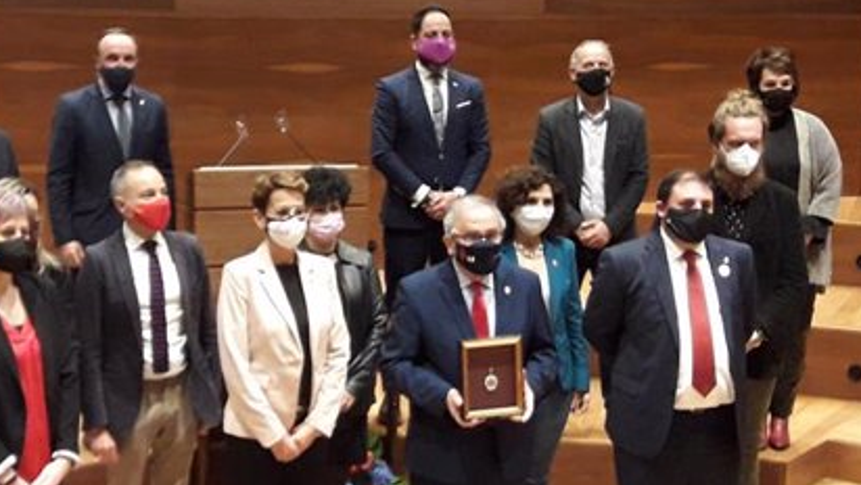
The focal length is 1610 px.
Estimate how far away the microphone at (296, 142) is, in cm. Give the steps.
Edges: (276, 111), (311, 165)
Physical size across the line of sight ≈ 28.1 cm
Size in the image = √((311 - 276)² + (165 - 111)²) = 64 px
Distance = focal length · physical size / size in the image = 1610 · 28.1 / 64 = 706.9 cm
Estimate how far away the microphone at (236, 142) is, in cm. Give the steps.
Edges: (243, 118), (220, 167)
Physical size across the line of sight ≈ 23.0 cm
Size in the image = √((243 - 220)² + (167 - 118)²) = 54 px
Distance = focal length · physical size / size in the image = 1610 · 23.0 / 54 = 685.7 cm
